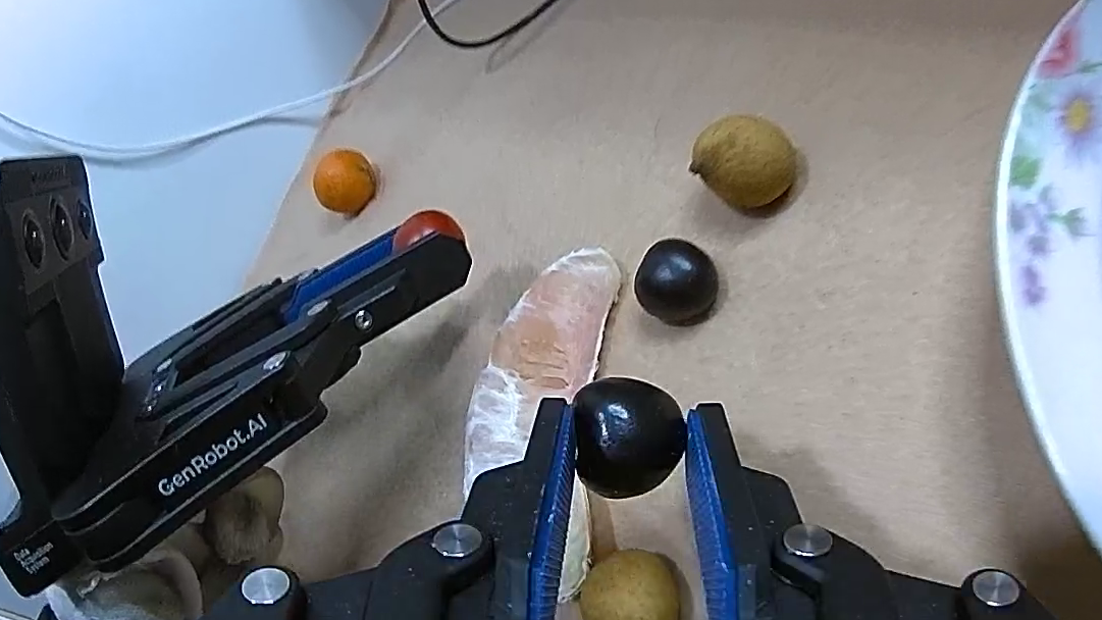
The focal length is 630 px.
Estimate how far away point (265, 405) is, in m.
0.125
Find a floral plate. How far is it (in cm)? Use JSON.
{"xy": [1099, 434], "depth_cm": 8.9}
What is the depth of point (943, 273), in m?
0.145
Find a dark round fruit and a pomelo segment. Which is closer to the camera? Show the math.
Dark round fruit: pixel (630, 436), depth ≈ 11.6 cm
Pomelo segment: pixel (554, 322), depth ≈ 19.1 cm
Compare the depths: 11.6 < 19.1
Answer: dark round fruit
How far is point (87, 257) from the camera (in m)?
0.152
